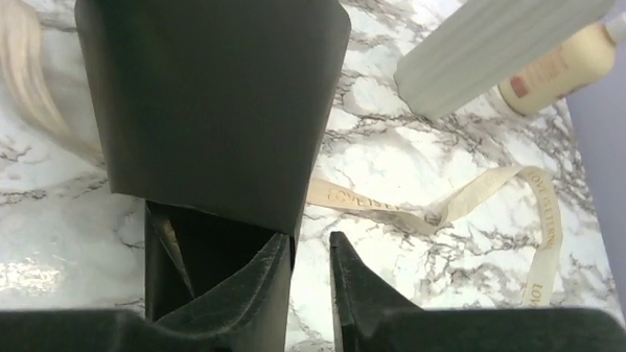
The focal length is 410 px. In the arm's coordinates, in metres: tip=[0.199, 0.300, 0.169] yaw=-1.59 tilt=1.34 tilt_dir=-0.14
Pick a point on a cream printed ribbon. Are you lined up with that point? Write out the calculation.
Cream printed ribbon: at (14, 20)
Where the gripper would land, going straight down: (210, 306)
Error right in the picture ≈ -0.154 m
Error up in the picture ≈ 0.173 m
Picture right, in the arm's axes = (cos(yaw), sin(yaw)) = (cos(-1.59), sin(-1.59)) = (-0.019, -1.000)
Picture up, in the arm's axes = (-sin(yaw), cos(yaw)) = (1.000, -0.019)
Move = error right × picture right + error up × picture up = -0.154 × (-0.019, -1.000) + 0.173 × (1.000, -0.019) = (0.176, 0.151) m
Goal = tip + move = (0.199, 0.300) + (0.176, 0.151) = (0.375, 0.451) m
Distance to move = √(0.176² + 0.151²) = 0.232 m
Lined up (within 0.02 m)? 0.232 ≥ 0.02, so no
